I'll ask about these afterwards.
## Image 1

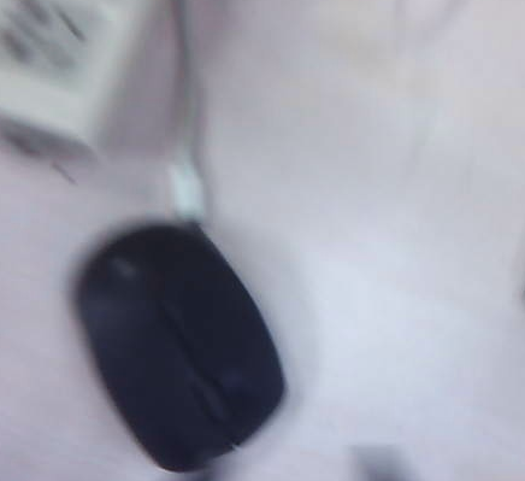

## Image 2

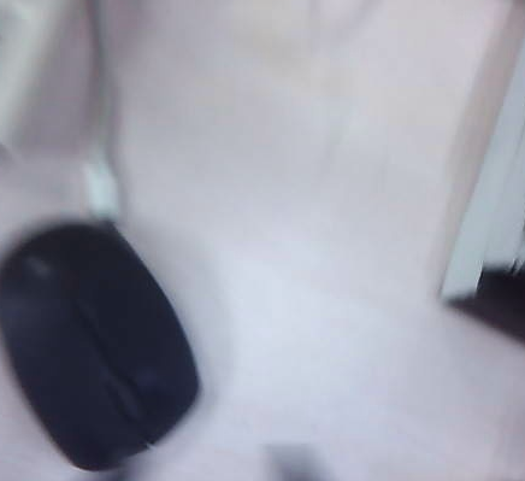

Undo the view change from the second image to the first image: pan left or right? right
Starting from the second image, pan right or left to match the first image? left
